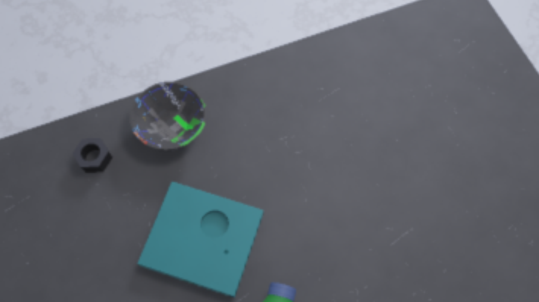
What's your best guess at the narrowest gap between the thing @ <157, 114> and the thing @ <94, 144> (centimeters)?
4
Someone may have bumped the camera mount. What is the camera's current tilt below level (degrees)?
65
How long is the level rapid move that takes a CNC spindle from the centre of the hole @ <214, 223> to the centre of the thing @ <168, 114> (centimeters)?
15
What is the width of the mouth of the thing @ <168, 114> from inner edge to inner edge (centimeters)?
9
